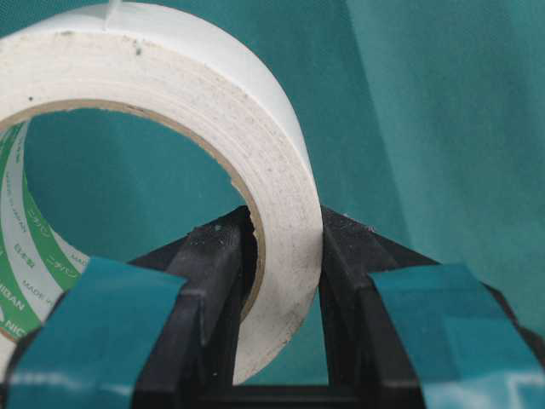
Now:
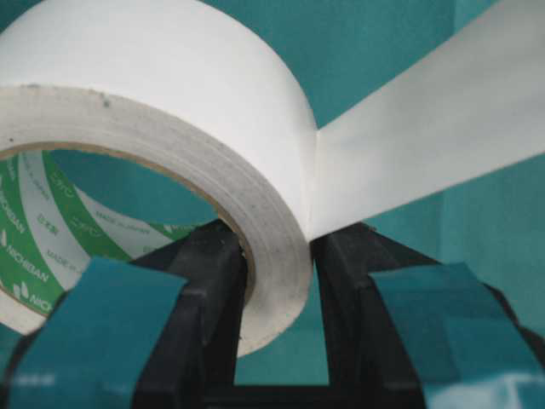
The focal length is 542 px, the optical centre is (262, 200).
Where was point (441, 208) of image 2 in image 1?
[401, 228]
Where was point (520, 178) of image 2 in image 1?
[469, 180]
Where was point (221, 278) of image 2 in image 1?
on the gripper
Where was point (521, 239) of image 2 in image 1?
[494, 240]
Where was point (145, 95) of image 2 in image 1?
moved
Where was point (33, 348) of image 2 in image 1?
on the gripper
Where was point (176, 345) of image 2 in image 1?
on the gripper
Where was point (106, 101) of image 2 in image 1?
moved
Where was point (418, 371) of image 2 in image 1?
on the gripper
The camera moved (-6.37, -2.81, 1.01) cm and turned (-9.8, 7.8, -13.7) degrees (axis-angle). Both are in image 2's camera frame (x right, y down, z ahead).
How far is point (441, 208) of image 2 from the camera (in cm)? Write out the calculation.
In image 1: (401, 228)
Lens distortion: small
With the camera's turn undone = (401, 228) rotated by (9.8, -7.8, 13.7) degrees = (326, 159)
Disparity in x = 326 - 441 = -115 px
Pixels from centre = 326 - 262 = 64 px
Depth = (focal length · move right - pixels from centre · move ahead) / disparity = (542 · (-6.37) - 64 · 1.01) / (-115) = (-3452.54 - 64.64) / (-115) = -3517.18 / (-115) = 30.6 cm
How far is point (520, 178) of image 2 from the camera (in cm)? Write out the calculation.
In image 1: (469, 180)
Lens distortion: small
With the camera's turn undone = (469, 180) rotated by (9.8, -7.8, 13.7) degrees = (401, 129)
Disparity in x = 401 - 520 = -119 px
Pixels from centre = 401 - 262 = 139 px
Depth = (focal length · move right - pixels from centre · move ahead) / disparity = (542 · (-6.37) - 139 · 1.01) / (-119) = (-3452.54 - 140.39) / (-119) = -3592.93 / (-119) = 30.2 cm
